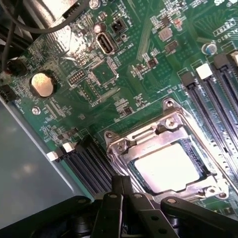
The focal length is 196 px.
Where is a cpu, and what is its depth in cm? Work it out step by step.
Pixel: (165, 168)
Edges: (146, 182), (188, 156)
Size in pixels = sqrt((188 - 146)**2 + (182 - 156)**2) = 49 px
Physical size ~ 4.2 cm
Depth = focal length * physical size / size in pixels = 196 * 4.2 / 49 = 16.8 cm
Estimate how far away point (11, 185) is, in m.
0.147
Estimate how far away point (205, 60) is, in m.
0.129
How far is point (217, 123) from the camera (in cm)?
14.1
